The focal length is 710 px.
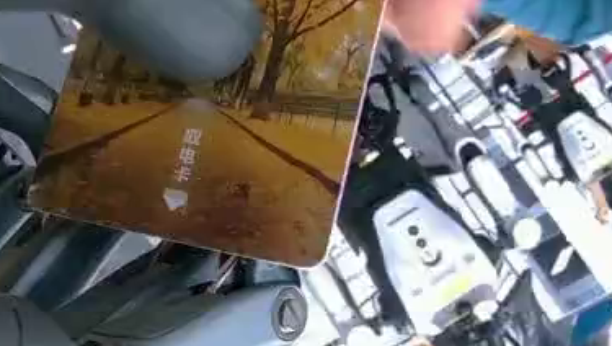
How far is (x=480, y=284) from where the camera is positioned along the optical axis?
2.077 m

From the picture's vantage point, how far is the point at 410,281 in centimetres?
205.0

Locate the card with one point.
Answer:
[310,41]

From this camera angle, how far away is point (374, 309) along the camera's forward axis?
2175mm

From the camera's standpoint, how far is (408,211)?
209.6cm

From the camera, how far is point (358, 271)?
2191 millimetres
